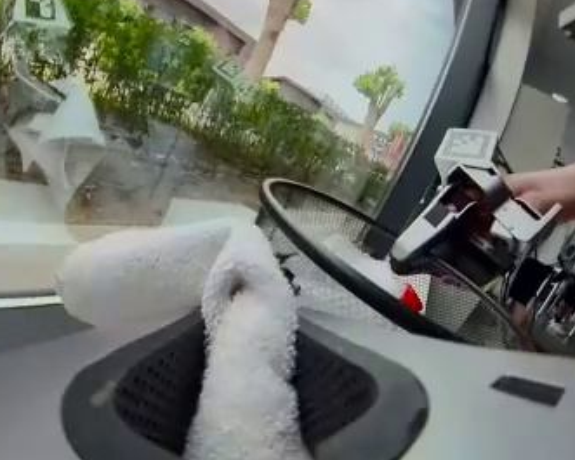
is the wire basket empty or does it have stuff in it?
It has something white and something red in it.

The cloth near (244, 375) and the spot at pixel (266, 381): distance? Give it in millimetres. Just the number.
9

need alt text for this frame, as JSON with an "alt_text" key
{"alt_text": "Wrist camera view of a white towel at a gripper's black jaws, with a black mesh basket and a second gripper device beside a window."}

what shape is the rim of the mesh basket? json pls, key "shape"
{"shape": "round"}

